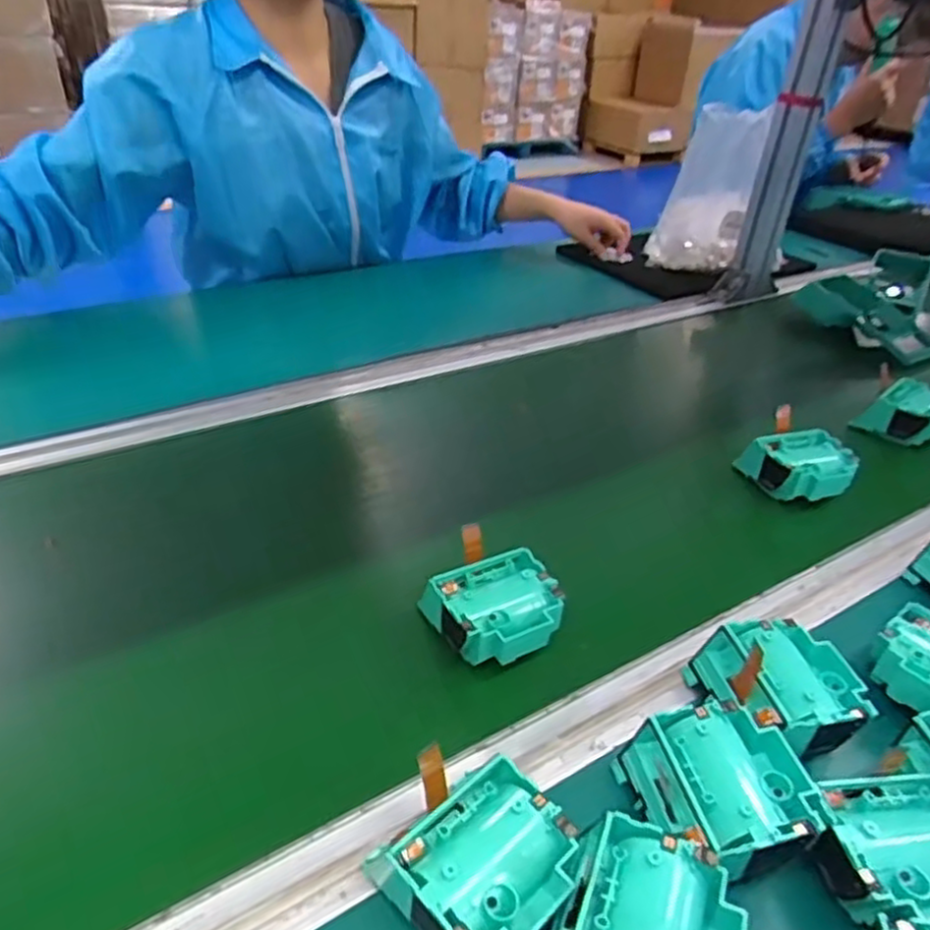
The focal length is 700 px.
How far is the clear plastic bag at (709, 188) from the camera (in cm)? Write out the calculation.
Edge pixels: (724, 105), (678, 270)
Physical size ≈ 25.5 cm
Size in pixels = √((724 − 678)² + (270 − 105)²) = 171 px
Depth = focal length × physical size / size in pixels = 700 × 25.5 / 171 = 104.4 cm
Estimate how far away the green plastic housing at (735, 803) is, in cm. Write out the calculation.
Edge pixels: (659, 714), (761, 860)
Physical size ≈ 9.0 cm
Size in pixels = √((761 − 659)² + (860 − 714)²) = 178 px
Depth = focal length × physical size / size in pixels = 700 × 9.0 / 178 = 35.4 cm
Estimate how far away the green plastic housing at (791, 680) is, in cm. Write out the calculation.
Edge pixels: (712, 635), (859, 729)
Physical size ≈ 10.3 cm
Size in pixels = √((859 − 712)² + (729 − 635)²) = 174 px
Depth = focal length × physical size / size in pixels = 700 × 10.3 / 174 = 41.4 cm
